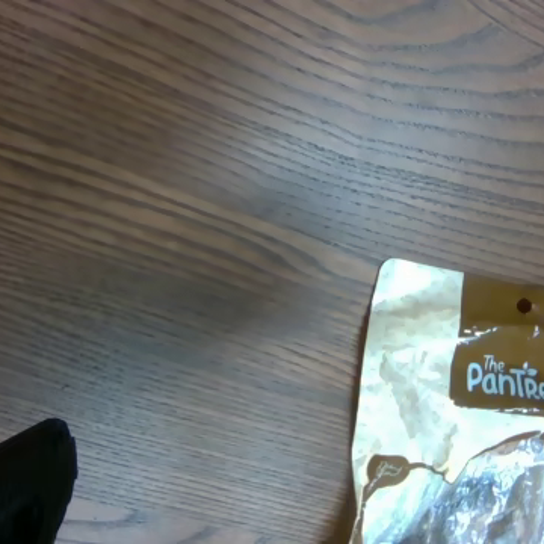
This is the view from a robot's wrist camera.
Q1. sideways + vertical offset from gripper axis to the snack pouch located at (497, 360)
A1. right by 0.092 metres and down by 0.082 metres

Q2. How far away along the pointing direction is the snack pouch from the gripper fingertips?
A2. about 0.140 metres

